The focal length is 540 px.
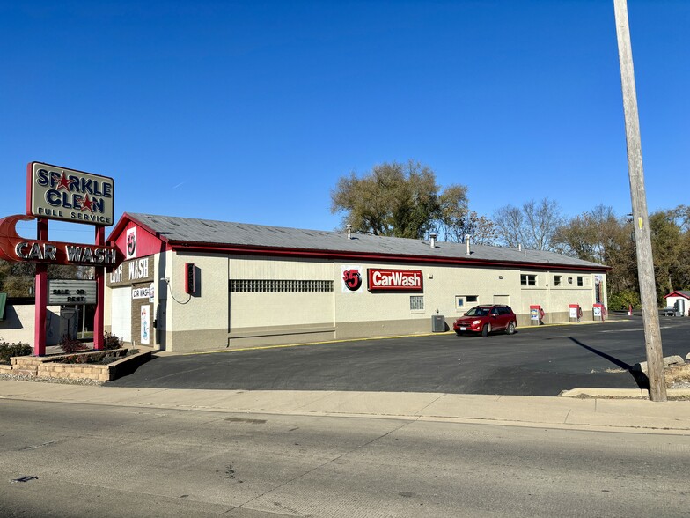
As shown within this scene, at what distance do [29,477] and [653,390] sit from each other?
10.5 metres

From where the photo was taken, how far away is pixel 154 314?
23016 millimetres

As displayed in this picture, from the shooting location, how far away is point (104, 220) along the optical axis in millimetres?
20188

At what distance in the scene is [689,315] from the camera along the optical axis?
51.2 meters

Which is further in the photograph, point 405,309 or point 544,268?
point 544,268

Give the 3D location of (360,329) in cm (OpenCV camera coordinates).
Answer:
(80, 369, 2823)

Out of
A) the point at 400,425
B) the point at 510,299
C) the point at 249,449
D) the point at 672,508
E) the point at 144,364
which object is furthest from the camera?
the point at 510,299

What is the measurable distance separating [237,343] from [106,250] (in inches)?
264

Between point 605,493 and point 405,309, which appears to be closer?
point 605,493

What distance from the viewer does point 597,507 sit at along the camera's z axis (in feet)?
17.4

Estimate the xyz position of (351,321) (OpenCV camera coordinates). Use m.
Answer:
(0.34, 3.19, 27.86)

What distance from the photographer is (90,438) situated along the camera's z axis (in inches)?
363

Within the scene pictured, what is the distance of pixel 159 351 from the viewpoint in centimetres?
2177

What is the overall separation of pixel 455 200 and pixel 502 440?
57.5 metres

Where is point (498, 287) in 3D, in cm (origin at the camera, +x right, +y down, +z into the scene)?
(1029, 192, 3628)

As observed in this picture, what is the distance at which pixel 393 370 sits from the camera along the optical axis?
1550 centimetres

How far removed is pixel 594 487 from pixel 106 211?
1896 centimetres

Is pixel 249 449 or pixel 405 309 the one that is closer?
pixel 249 449

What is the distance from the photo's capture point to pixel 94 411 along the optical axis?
12180mm

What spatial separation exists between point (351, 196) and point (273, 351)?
43084 mm

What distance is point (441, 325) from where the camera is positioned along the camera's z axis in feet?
103

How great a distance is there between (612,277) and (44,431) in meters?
74.2

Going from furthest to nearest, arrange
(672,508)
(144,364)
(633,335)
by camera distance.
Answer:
(633,335) > (144,364) > (672,508)
